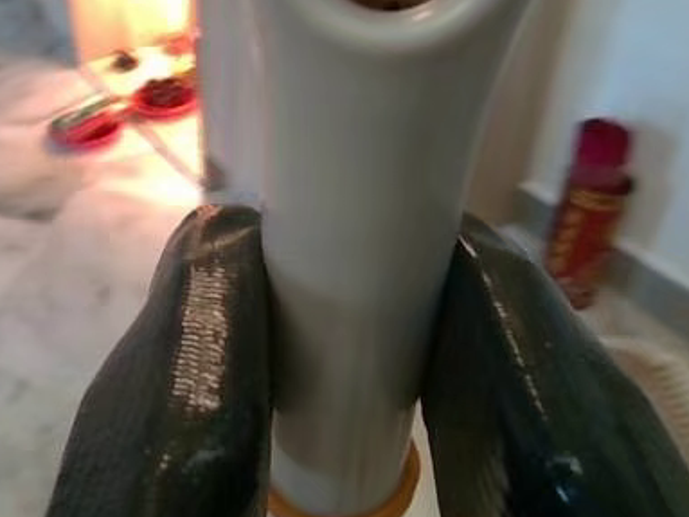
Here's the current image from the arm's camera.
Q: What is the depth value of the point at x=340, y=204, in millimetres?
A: About 69 mm.
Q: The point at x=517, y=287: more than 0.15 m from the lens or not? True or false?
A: False.
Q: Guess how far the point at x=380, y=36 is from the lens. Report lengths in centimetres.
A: Roughly 6.0 cm.
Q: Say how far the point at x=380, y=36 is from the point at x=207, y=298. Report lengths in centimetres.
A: approx 3.3 cm
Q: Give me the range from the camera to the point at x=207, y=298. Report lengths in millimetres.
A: It's about 76 mm away.
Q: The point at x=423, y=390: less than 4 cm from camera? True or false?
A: False.
